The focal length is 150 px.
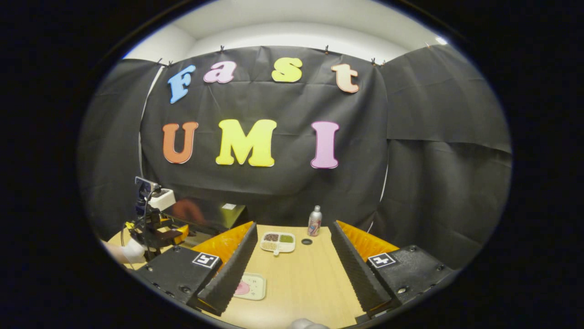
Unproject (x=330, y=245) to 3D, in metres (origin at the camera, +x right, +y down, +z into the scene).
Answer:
(0.175, 0.417, 0.586)

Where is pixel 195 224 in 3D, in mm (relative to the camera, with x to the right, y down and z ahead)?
(-352, 230, 399)

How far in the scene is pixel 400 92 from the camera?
23.76 inches

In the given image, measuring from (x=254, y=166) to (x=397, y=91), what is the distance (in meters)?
1.07

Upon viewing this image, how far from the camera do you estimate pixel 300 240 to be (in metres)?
0.63

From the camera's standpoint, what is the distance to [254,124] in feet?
2.57

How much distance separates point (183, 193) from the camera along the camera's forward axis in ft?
2.55

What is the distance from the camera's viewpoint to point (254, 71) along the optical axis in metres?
0.74

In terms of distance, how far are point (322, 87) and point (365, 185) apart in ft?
2.47

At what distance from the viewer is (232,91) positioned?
750 mm

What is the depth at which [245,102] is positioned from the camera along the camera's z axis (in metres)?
0.77

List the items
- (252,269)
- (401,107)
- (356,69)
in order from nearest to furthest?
(252,269)
(401,107)
(356,69)

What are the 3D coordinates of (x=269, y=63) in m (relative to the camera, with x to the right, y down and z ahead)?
(-0.163, -0.808, 0.740)

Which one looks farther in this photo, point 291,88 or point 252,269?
point 291,88

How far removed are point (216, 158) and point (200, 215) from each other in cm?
43.2

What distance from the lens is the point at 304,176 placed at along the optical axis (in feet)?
2.70

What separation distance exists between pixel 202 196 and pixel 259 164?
0.44 meters

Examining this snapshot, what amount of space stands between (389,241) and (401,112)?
90.3cm

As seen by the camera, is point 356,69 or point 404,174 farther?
point 356,69

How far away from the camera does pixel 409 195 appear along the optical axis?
1.914ft

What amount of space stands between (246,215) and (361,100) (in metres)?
1.00

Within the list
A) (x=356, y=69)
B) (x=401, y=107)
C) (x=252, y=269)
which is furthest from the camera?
(x=356, y=69)
